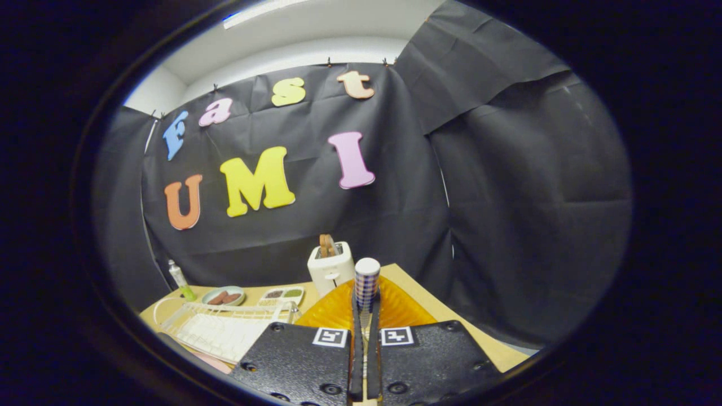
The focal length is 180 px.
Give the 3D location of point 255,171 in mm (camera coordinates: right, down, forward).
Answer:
(-518, -192, 718)

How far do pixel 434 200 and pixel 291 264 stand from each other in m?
0.772

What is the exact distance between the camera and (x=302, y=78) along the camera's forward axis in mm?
791

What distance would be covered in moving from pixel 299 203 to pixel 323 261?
16.38 inches

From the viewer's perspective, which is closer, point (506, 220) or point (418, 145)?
point (506, 220)

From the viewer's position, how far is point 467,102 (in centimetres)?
52.9

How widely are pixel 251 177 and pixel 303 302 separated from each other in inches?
25.47

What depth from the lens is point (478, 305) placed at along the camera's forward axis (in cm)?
66.9

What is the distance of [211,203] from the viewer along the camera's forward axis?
2.086ft

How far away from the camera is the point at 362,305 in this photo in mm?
100

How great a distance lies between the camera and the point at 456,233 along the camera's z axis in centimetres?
85.4

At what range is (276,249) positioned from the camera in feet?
2.354

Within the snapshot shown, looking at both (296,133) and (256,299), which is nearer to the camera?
(256,299)

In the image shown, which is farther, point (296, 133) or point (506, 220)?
point (296, 133)

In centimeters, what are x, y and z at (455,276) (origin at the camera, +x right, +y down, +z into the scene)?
(51.3, 45.9, 88.3)

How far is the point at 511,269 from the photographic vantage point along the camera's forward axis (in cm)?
49.4

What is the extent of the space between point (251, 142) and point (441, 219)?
1064 millimetres

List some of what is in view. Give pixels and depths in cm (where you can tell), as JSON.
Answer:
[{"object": "small bottle", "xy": [180, 279]}, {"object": "orange ribbed plate", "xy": [401, 309]}, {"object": "wooden table", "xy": [445, 316], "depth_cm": 30.9}, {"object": "white toaster", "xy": [331, 269], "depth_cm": 42.6}, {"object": "white wire dish rack", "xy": [226, 332]}]
